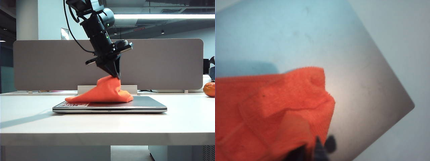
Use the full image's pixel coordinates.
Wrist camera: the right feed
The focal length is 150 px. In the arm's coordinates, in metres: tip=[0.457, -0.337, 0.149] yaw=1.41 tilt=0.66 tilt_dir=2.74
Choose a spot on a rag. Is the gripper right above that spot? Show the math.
Rag: at (275, 107)
Going straight down, the gripper lands at: (306, 129)
Gap right in the image ≈ -0.029 m
Gap up in the image ≈ 0.018 m
Image right, in the arm's axes = (cos(yaw), sin(yaw)) = (cos(1.41), sin(1.41)) = (0.160, 0.987)
Image up, in the arm's axes = (-sin(yaw), cos(yaw)) = (-0.987, 0.160)
Move = gap right · image right + gap up · image up = -0.029 · (0.160, 0.987) + 0.018 · (-0.987, 0.160) = (-0.022, -0.026) m
Goal = tip + move = (0.457, -0.337) + (-0.022, -0.026) = (0.435, -0.363) m
Distance to move = √((-0.022)² + (-0.026)²) = 0.034 m
Lined up (within 0.02 m)? 0.034 ≥ 0.02, so no
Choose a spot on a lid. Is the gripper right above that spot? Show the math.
Lid: at (366, 84)
Going straight down, the gripper lands at: (306, 129)
Gap right in the image ≈ 0.077 m
Gap up in the image ≈ 0.048 m
Image right, in the arm's axes = (cos(yaw), sin(yaw)) = (cos(1.41), sin(1.41)) = (0.160, 0.987)
Image up, in the arm's axes = (-sin(yaw), cos(yaw)) = (-0.987, 0.160)
Move = gap right · image right + gap up · image up = 0.077 · (0.160, 0.987) + 0.048 · (-0.987, 0.160) = (-0.035, 0.084) m
Goal = tip + move = (0.457, -0.337) + (-0.035, 0.084) = (0.422, -0.253) m
Distance to move = √((-0.035)² + 0.084²) = 0.091 m
Lined up (within 0.02 m)? 0.091 ≥ 0.02, so no
